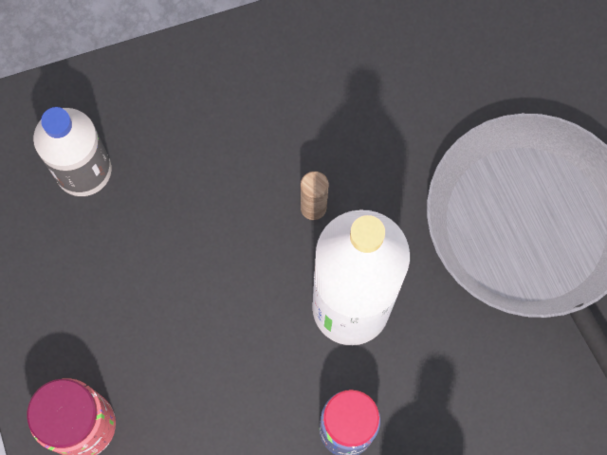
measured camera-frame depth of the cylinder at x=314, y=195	1.20 meters
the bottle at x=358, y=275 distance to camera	1.00 meters
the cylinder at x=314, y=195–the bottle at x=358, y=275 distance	0.22 meters
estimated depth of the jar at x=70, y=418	1.10 meters
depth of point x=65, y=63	1.34 meters
